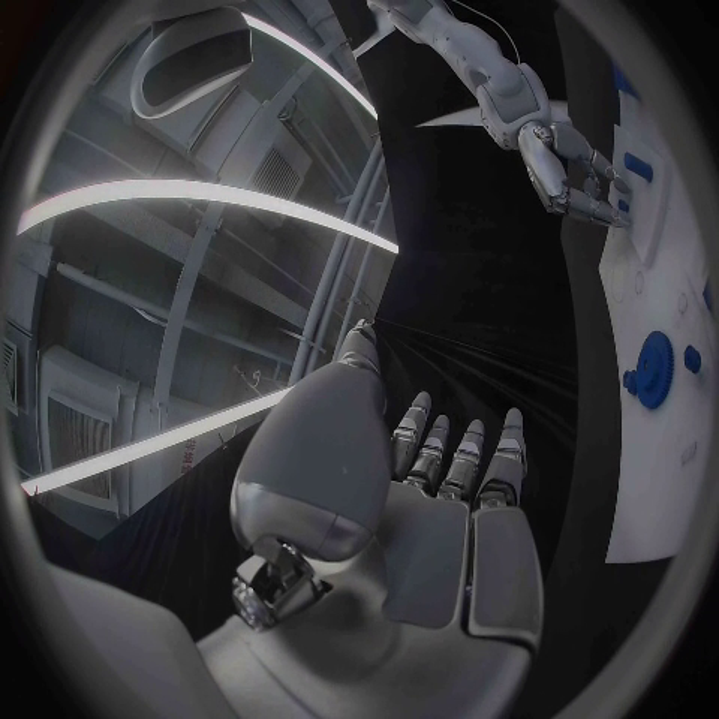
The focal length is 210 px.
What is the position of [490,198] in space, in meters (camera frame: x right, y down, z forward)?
(0.737, -0.741, 0.867)

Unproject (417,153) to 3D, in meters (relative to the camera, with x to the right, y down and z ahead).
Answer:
(0.352, -1.043, 0.987)

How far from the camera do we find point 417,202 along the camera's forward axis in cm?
125.1

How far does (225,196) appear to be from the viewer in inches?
38.37

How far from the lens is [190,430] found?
119.3cm

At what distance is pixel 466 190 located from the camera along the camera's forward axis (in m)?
0.94

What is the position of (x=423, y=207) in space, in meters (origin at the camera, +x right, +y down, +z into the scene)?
(0.441, -0.875, 1.241)

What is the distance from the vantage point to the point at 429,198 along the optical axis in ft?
3.80

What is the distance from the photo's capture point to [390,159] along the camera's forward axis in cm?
114.4

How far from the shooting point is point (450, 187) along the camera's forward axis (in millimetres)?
1004

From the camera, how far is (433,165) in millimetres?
974

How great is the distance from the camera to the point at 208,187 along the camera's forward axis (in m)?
0.86
